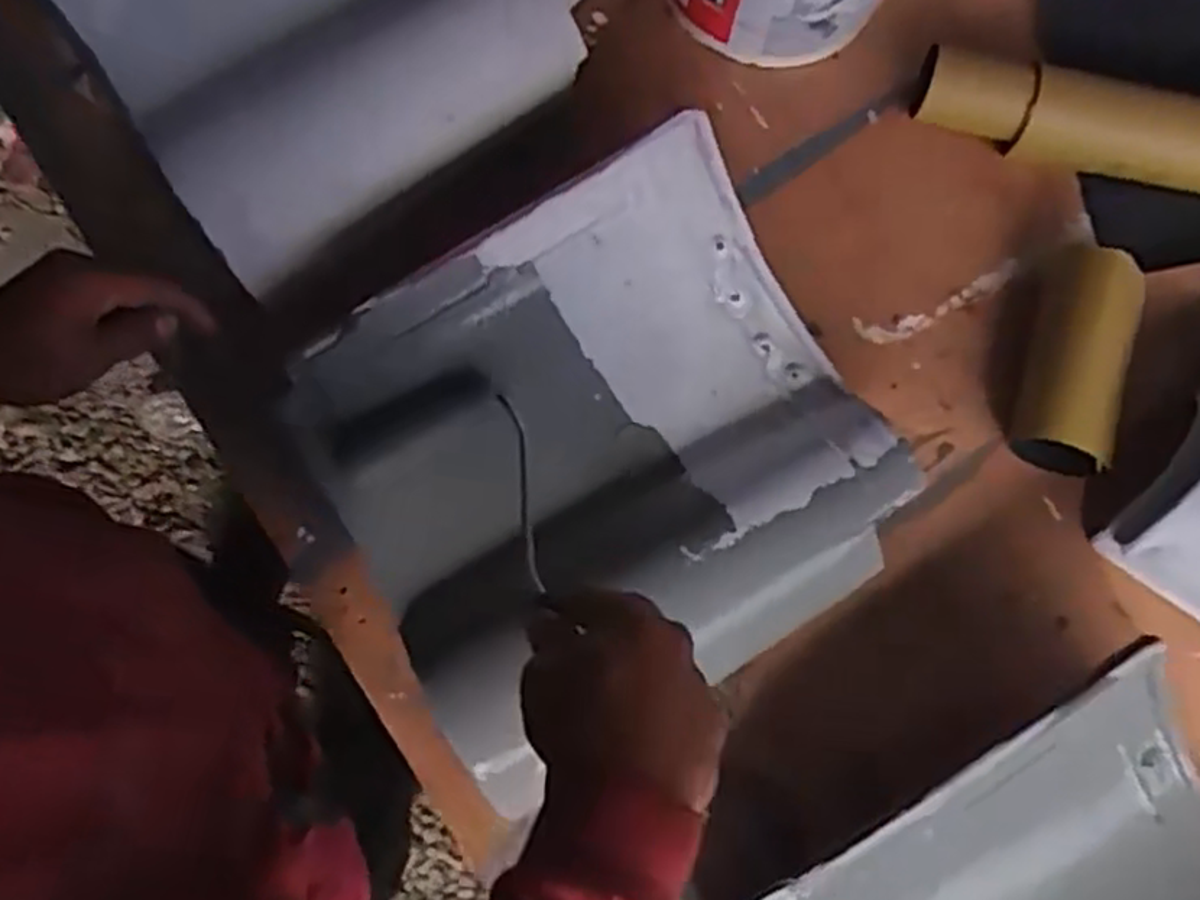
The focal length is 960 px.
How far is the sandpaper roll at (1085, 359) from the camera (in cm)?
63.5
